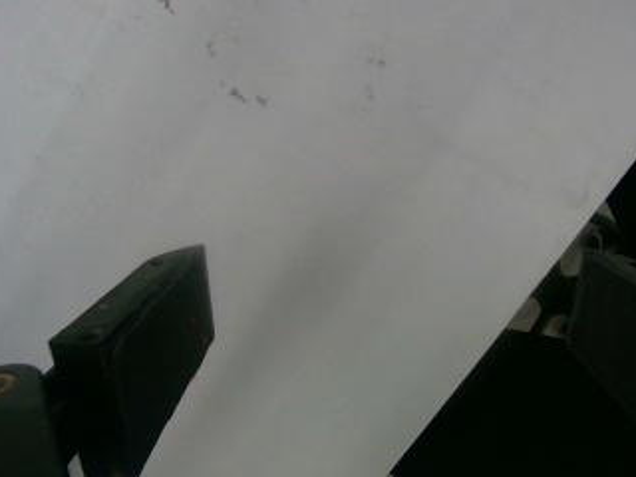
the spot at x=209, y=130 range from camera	0.202 m.
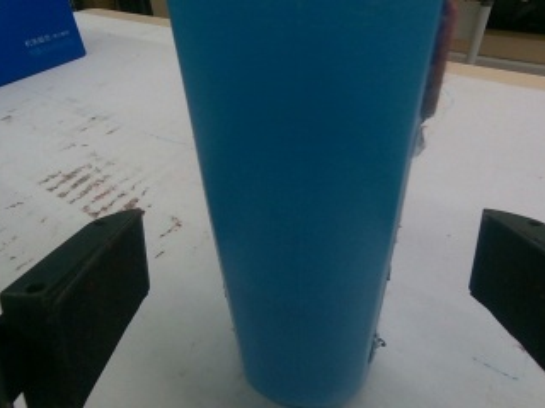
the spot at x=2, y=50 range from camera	0.366 m.
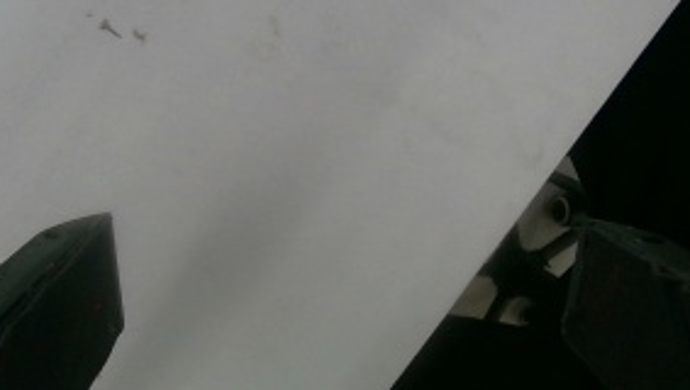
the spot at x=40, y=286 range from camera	0.066 m.
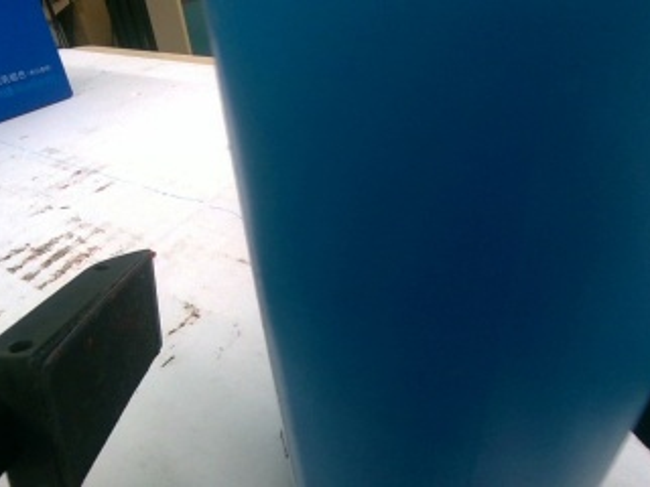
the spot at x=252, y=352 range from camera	0.153 m.
